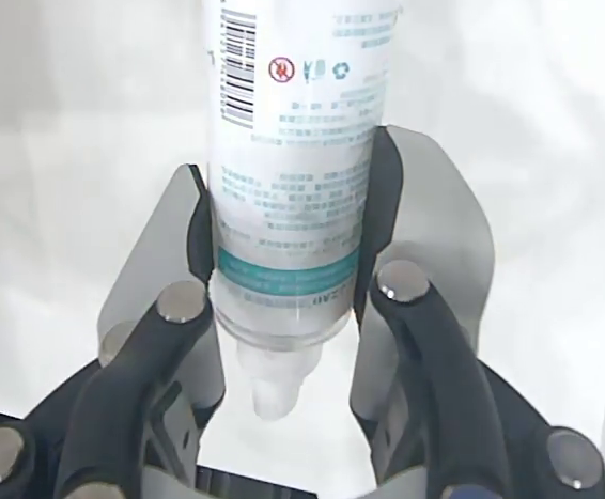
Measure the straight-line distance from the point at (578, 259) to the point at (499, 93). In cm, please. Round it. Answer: Looks like 7 centimeters.
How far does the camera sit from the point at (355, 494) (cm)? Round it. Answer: The depth is 32 centimeters.
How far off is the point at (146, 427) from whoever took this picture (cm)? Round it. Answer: Looks like 8 centimeters.
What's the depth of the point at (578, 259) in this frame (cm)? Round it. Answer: It's roughly 20 centimeters from the lens.
